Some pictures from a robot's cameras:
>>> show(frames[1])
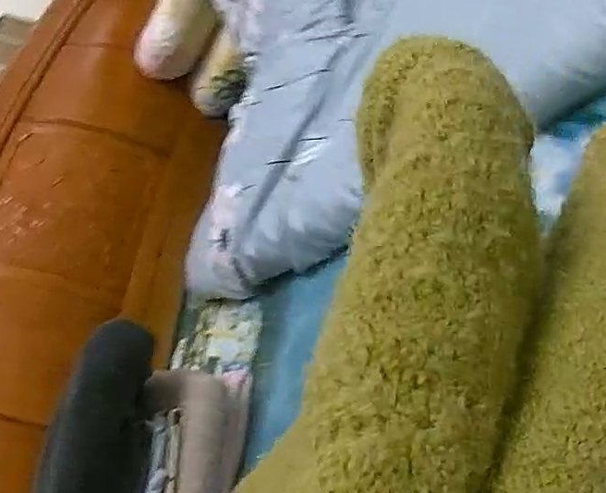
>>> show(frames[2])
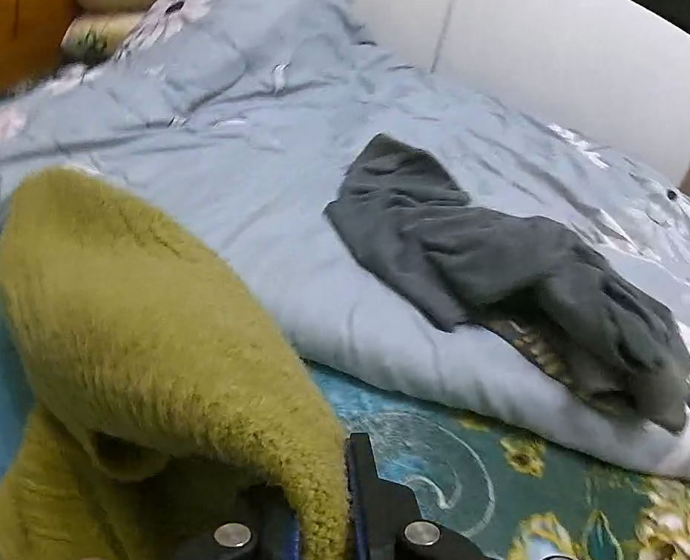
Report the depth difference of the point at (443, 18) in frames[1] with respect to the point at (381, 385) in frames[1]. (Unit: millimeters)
403 mm
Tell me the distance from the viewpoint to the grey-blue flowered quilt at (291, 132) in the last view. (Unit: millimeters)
656 mm
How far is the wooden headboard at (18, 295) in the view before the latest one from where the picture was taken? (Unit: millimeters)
1009 mm
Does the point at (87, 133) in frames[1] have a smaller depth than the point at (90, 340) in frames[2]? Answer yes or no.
No
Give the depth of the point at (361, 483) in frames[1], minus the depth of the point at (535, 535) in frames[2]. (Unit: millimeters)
-198 mm
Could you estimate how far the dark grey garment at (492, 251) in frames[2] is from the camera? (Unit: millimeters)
363 mm
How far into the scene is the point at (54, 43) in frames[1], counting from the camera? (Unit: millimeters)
1242 mm
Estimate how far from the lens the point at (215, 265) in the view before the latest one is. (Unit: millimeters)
734 mm
